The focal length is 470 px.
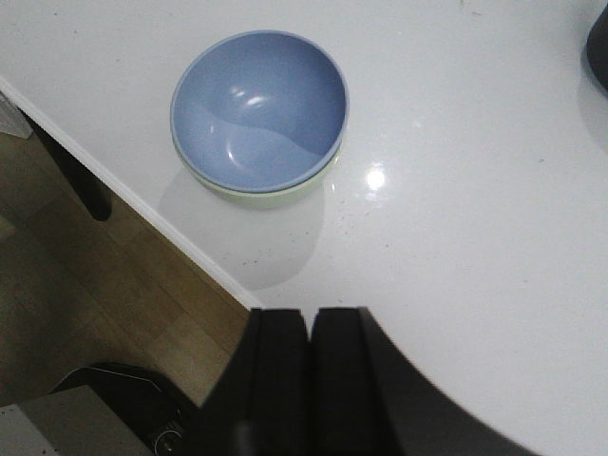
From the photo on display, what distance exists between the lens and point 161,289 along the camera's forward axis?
3.982 ft

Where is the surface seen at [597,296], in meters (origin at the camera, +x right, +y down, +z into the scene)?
(0.228, 0.062, 0.364)

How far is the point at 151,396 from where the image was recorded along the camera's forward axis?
99.1 cm

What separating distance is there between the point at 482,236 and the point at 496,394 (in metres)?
0.123

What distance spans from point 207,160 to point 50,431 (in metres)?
0.557

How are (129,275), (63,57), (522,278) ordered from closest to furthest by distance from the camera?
(522,278)
(63,57)
(129,275)

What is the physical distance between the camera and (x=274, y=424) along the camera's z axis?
0.247 feet

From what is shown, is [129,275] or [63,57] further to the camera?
[129,275]

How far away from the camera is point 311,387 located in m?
0.088

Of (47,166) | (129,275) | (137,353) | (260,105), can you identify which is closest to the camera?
(260,105)

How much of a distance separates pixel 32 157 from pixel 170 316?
660 mm

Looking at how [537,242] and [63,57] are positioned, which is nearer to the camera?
[537,242]

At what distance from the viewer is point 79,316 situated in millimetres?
1179

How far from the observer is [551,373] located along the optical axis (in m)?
0.336

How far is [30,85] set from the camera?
450 mm

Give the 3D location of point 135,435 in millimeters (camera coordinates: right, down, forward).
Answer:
(-306, 404, 872)

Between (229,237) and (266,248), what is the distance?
0.032 m

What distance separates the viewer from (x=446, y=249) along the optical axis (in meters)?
0.379

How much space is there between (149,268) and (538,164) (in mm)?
1037

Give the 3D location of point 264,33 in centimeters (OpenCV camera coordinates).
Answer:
(-2.8, -14.2, 36.5)

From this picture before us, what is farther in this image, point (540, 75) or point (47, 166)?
point (47, 166)

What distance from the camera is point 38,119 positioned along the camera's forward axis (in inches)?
17.09

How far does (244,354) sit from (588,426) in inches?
12.97
